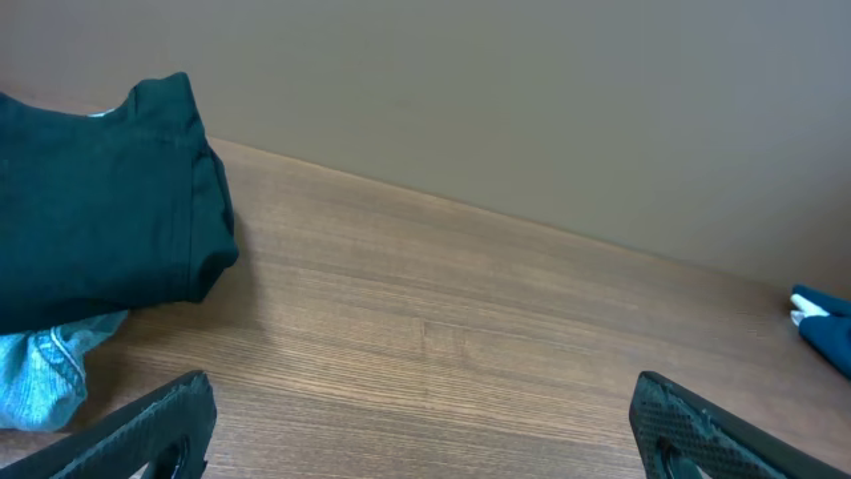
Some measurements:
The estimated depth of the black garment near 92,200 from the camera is 26.1 centimetres.
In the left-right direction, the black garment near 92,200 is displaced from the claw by 20.4 centimetres to the left.
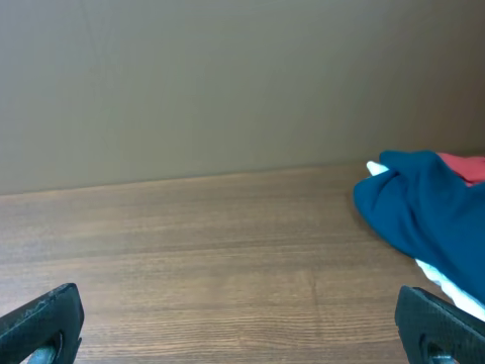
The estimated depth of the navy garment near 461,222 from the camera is 35.4 centimetres.
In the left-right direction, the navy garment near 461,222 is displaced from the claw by 23.3 centimetres to the right.
